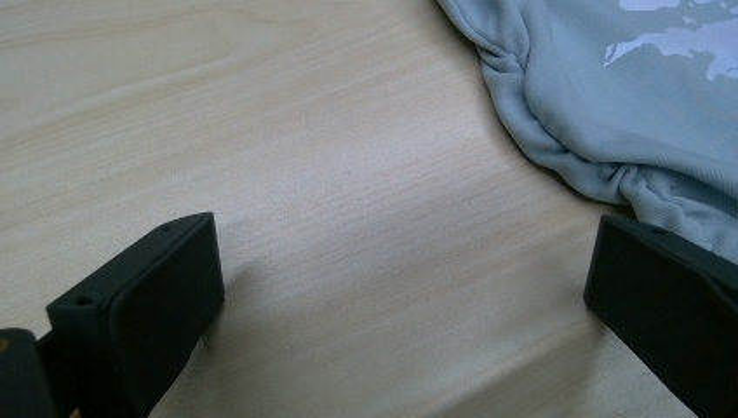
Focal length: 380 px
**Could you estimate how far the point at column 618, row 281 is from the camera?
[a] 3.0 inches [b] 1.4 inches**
a

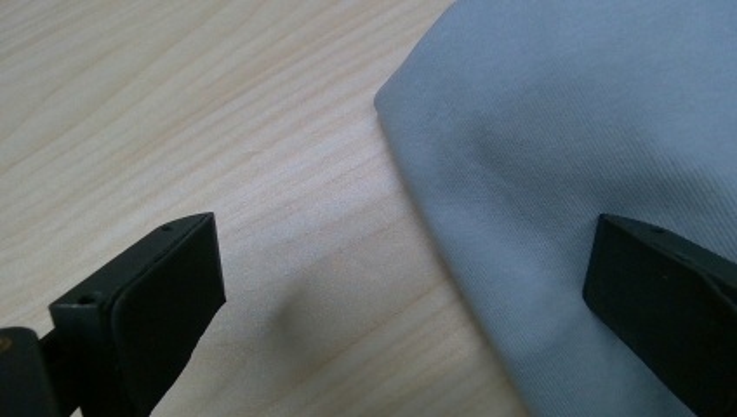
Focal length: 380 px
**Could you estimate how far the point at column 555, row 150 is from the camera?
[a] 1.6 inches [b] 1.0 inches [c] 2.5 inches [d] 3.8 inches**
d

